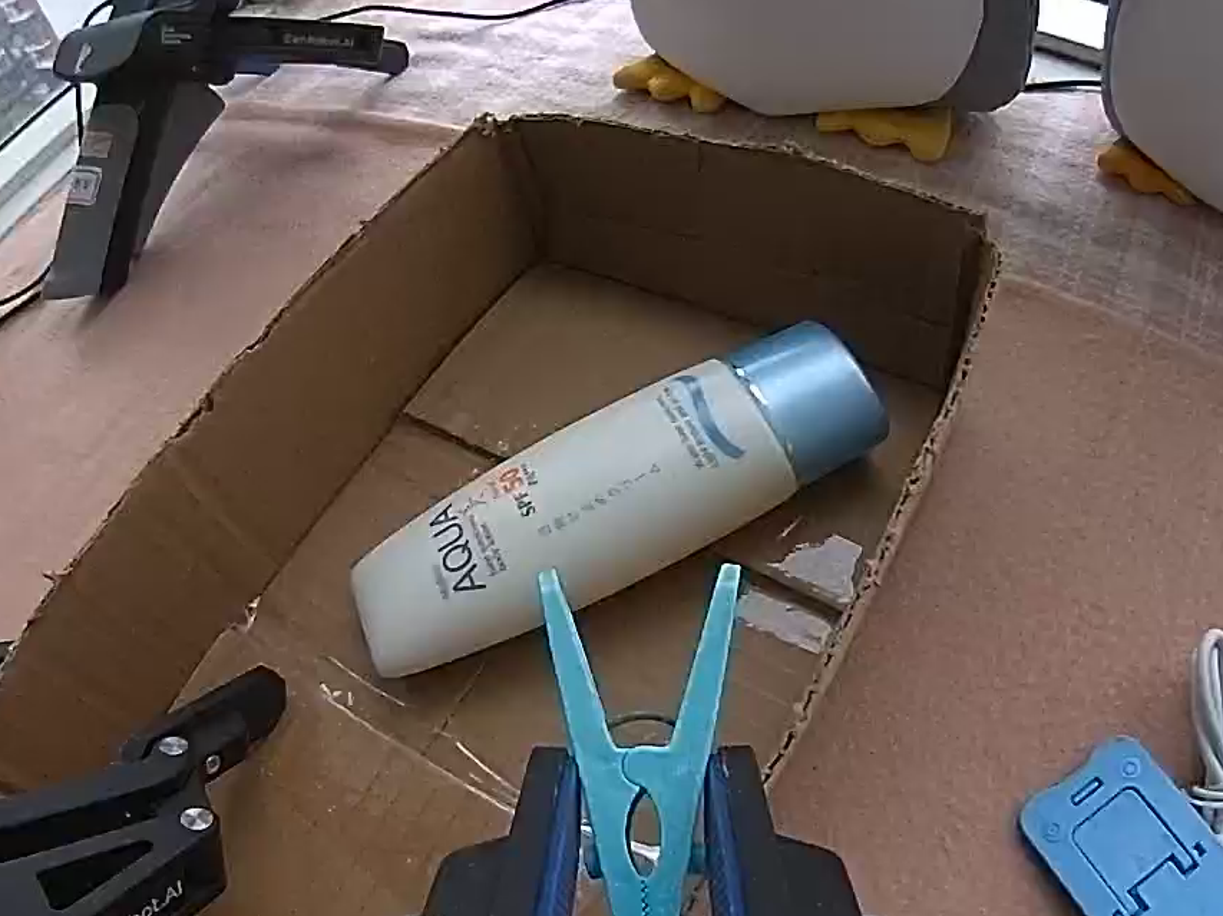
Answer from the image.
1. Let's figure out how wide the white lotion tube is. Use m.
0.043
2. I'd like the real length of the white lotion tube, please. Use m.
0.140
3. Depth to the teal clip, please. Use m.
0.118
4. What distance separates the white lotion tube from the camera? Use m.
0.211
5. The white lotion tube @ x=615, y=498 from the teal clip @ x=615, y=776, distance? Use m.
0.102
